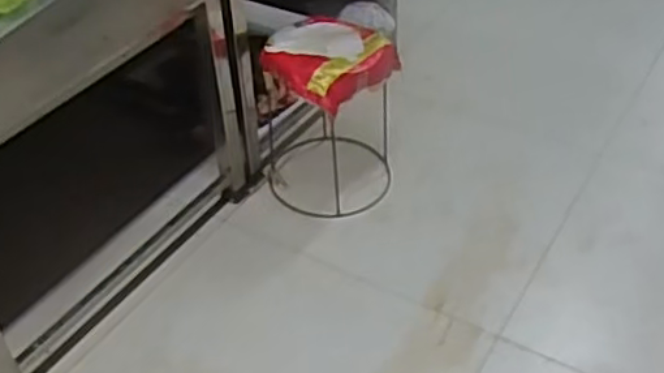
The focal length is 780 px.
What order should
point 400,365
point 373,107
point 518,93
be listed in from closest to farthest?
point 400,365 < point 373,107 < point 518,93

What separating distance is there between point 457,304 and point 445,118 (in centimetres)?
70.2

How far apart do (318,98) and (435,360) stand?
0.627 metres

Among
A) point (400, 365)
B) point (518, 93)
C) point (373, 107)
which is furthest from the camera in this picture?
point (518, 93)

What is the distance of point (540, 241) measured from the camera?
77.25 inches

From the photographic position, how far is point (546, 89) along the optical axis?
245.0cm

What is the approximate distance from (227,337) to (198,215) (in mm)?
362

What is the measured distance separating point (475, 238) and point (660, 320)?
0.463 m

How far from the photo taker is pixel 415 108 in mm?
2323

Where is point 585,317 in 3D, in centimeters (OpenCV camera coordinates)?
(58.7, 30.3, 180.3)

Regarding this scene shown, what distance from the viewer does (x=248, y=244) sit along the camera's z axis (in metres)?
1.973

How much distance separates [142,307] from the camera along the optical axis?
6.092 ft

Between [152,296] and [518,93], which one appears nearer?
[152,296]

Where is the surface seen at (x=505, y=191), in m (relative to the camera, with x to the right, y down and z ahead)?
(0.468, 0.012, 2.101)

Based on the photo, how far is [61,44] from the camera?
1427 millimetres

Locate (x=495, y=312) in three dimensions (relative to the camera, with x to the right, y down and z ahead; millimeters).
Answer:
(375, 288, 1789)

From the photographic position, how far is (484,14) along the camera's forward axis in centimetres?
261.7

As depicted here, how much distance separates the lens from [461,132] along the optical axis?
2270 mm

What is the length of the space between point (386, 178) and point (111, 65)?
84.8 centimetres

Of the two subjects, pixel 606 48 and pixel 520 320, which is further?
pixel 606 48

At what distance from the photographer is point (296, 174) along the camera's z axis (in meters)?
2.108

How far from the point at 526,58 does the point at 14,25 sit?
1.661m

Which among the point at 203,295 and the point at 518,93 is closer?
the point at 203,295
